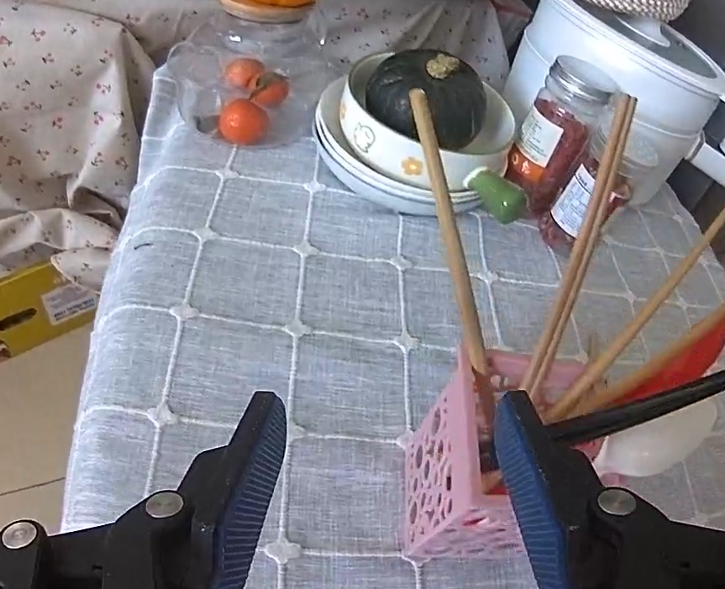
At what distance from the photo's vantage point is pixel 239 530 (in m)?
0.08

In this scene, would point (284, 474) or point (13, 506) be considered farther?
point (13, 506)

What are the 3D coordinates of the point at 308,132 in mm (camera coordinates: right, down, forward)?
(-52, -153, 470)

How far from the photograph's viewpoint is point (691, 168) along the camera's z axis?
626mm

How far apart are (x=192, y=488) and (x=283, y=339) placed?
240 millimetres

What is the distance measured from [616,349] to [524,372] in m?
0.05

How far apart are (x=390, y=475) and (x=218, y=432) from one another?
0.330 feet

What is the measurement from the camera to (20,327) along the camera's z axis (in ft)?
1.80

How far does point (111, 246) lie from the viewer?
0.54 metres

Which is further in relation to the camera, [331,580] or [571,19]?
[571,19]

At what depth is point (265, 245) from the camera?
1.213ft

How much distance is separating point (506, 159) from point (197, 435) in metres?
0.33

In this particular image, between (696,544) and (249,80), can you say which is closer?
(696,544)

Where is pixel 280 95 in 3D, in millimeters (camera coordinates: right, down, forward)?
(-81, -190, 467)

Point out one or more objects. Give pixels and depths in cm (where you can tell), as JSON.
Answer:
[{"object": "glass jar", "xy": [249, 84]}, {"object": "pink perforated utensil holder", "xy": [459, 483], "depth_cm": 19.4}, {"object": "desk", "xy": [324, 309], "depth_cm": 34.8}]

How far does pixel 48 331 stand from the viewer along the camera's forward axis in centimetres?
58.7

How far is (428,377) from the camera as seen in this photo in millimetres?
332

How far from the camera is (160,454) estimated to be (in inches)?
10.22
